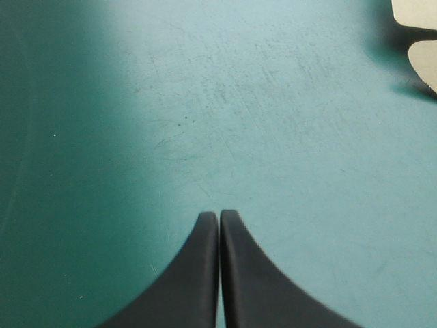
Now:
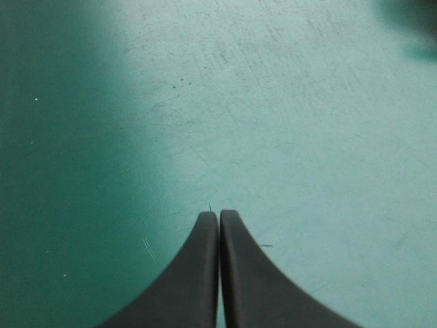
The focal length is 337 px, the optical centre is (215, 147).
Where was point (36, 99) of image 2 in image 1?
[54, 135]
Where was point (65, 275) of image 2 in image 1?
[80, 297]
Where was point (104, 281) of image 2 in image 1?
[116, 303]
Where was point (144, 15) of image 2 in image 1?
[152, 58]
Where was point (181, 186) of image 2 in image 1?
[185, 216]
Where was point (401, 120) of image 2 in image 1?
[382, 157]
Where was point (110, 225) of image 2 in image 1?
[121, 251]
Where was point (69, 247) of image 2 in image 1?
[84, 272]
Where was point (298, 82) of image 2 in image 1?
[290, 121]
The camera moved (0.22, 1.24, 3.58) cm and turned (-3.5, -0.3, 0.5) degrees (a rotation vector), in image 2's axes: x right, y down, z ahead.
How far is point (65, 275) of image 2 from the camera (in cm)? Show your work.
Match in image 1: (80, 297)
Lens distortion: small
Without the rotation = (80, 297) rotated by (3.5, 0.3, -0.5) degrees = (87, 274)
Disparity in x = 87 − 65 = 22 px
Pixels from centre = 87 − 215 = -128 px
Depth = (focal length × move right − pixels from centre × move ahead) ÷ disparity = (337 × 0.22 − (-128) × 3.58) ÷ 22 = (74.14 − (-458.24)) ÷ 22 = 532.38 ÷ 22 = 24.2 cm
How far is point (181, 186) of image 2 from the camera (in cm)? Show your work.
Match in image 1: (185, 216)
Lens distortion: small
Without the rotation = (185, 216) rotated by (3.5, 0.3, -0.5) degrees = (188, 195)
Disparity in y = 195 − 186 = 9 px, too small to triangulate
Estimated depth ≈ 28.0 cm
